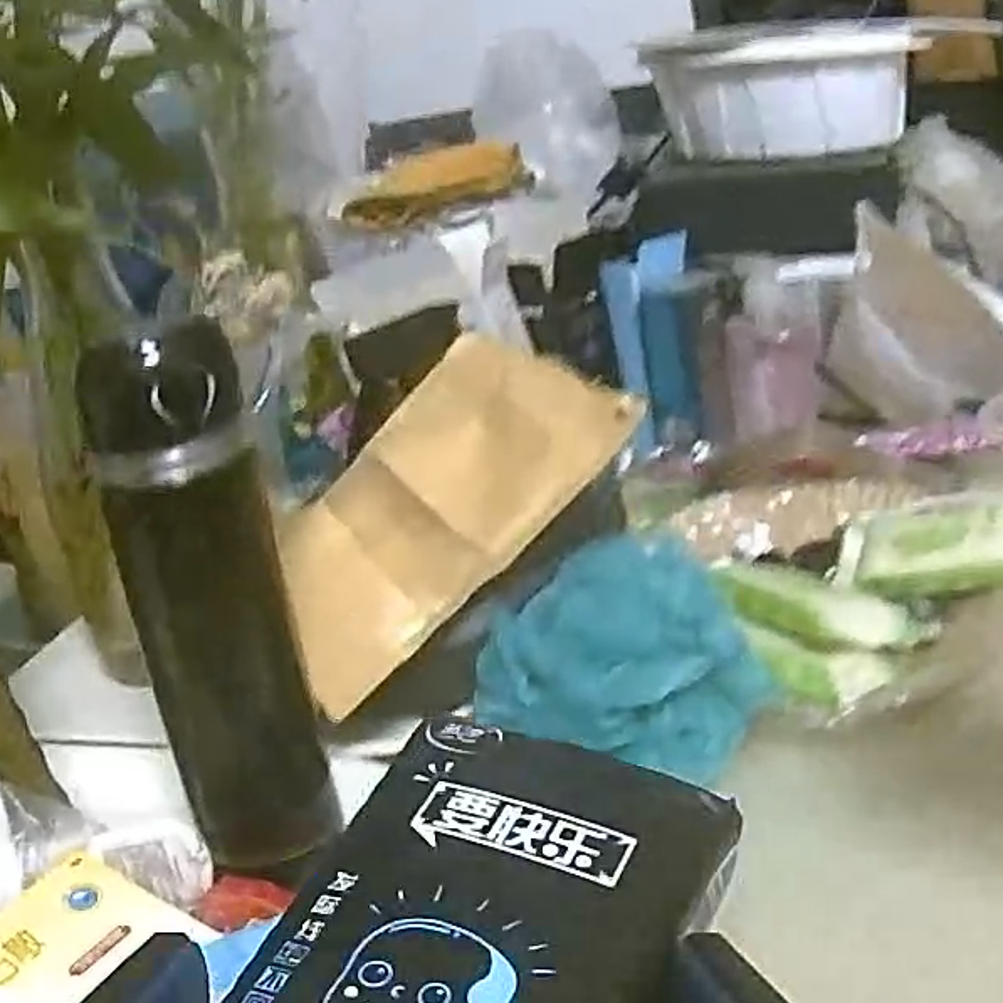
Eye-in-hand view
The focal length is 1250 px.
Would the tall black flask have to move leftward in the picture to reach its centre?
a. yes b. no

b.

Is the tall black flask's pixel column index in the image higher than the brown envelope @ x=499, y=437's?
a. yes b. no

b.

